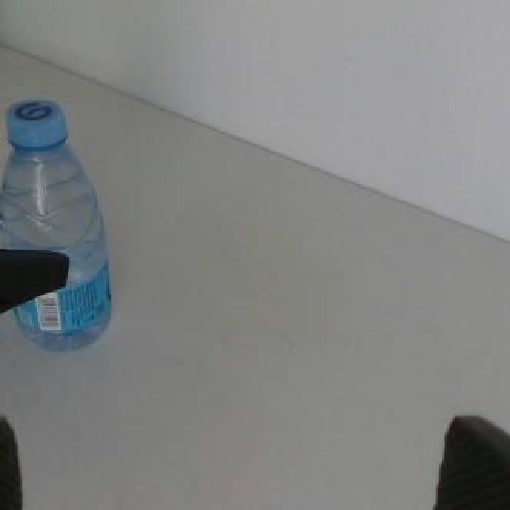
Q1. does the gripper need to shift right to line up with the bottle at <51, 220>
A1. No

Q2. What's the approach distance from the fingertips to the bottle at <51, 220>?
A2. Depth-wise, along the approach, the bottle at <51, 220> lies in front of the fingers by 0.290 metres.

